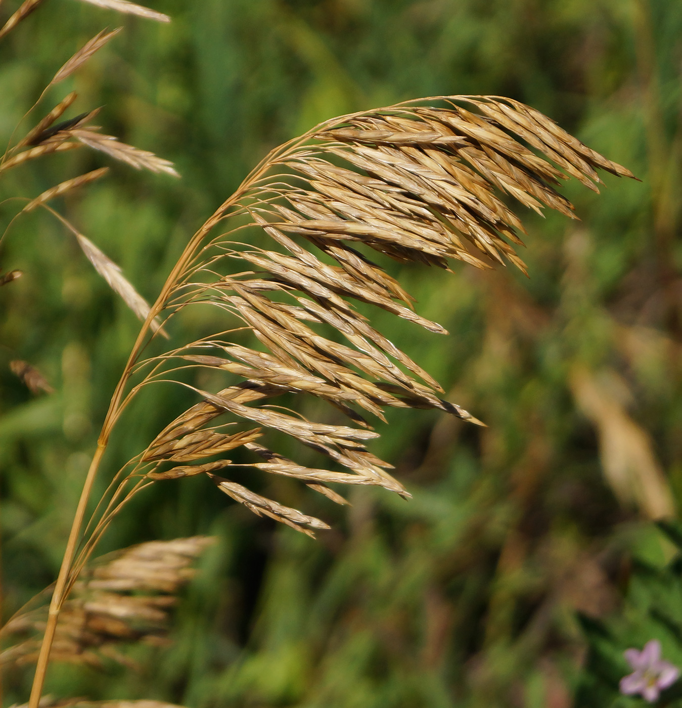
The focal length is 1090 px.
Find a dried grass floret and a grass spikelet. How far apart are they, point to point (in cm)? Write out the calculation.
Dried grass floret: pixel (124, 152), depth: about 22.1 cm
Grass spikelet: pixel (268, 507), depth: about 21.3 cm
Difference in the image plane: about 7.7 cm
Depth difference = 22.1 - 21.3 = 0.8 cm
Distance = sqrt(difference in the image plane^2 + depth difference^2) = sqrt(7.7^2 + 0.8^2) = 7.7 cm
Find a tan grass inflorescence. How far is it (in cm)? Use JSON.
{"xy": [332, 270], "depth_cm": 22.3}
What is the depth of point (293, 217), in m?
0.22
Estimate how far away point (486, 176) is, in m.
0.23
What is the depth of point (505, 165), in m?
0.23
